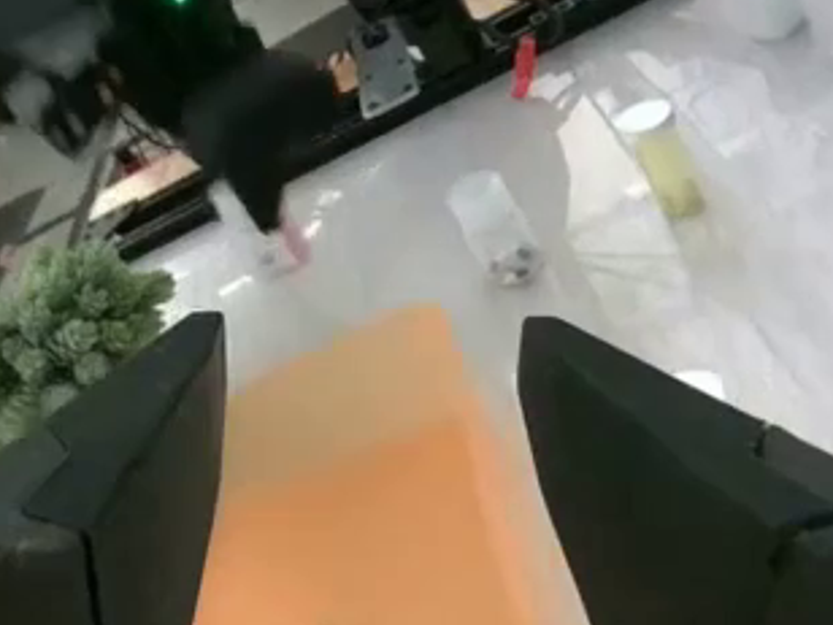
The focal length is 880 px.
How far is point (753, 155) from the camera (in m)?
0.475
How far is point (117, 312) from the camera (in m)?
0.499
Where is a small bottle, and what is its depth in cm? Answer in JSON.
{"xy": [647, 125], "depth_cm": 43.6}
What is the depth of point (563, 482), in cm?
9.2
